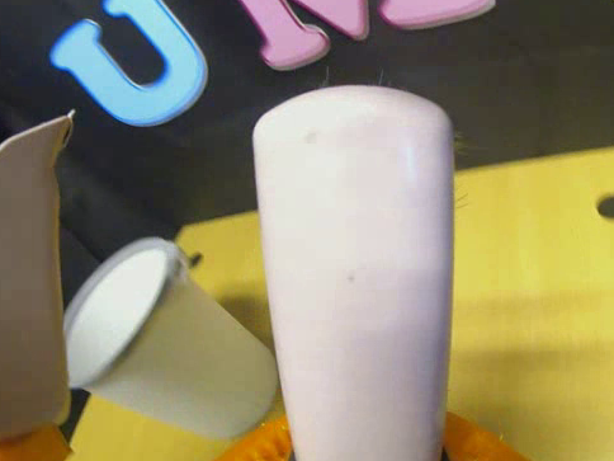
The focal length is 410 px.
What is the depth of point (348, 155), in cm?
7.1
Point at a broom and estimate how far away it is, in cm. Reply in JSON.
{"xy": [357, 290], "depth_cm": 7.5}
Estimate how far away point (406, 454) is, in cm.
8.6
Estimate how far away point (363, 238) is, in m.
0.073
